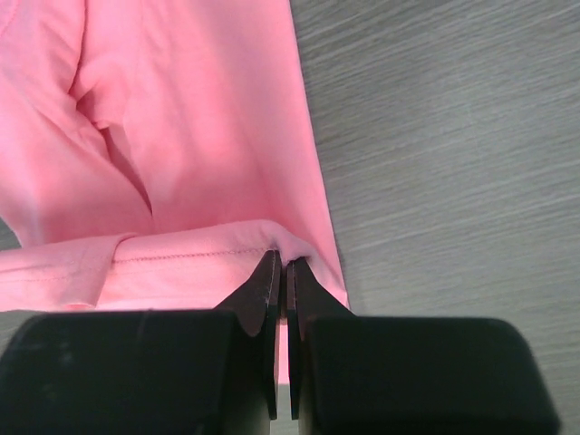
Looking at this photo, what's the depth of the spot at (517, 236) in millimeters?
196
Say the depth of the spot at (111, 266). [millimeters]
165
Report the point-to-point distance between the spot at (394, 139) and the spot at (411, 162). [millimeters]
16
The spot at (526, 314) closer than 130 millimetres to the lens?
nope
